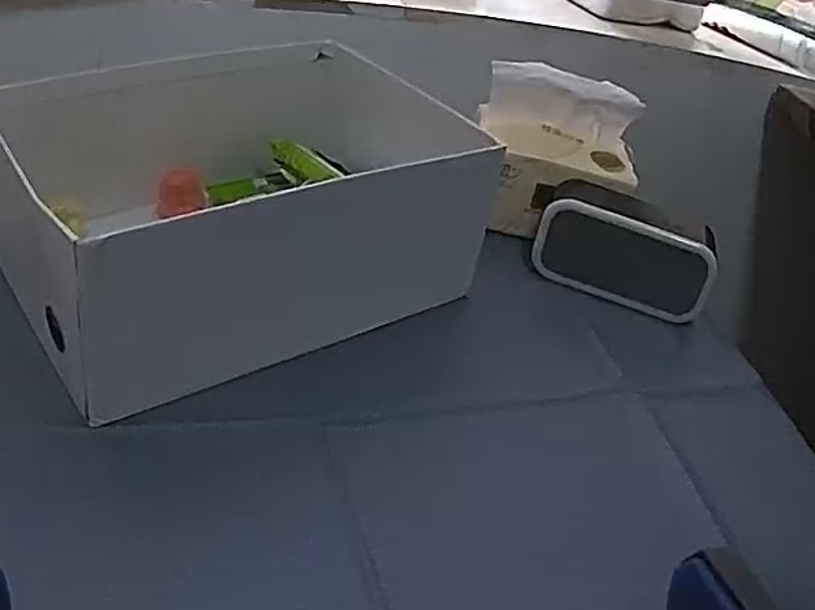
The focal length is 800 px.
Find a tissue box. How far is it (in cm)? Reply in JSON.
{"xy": [543, 153], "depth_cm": 60.4}
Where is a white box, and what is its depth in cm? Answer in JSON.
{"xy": [145, 312], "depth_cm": 39.4}
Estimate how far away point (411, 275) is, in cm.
51.5
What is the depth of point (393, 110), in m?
0.576
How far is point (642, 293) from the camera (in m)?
0.576
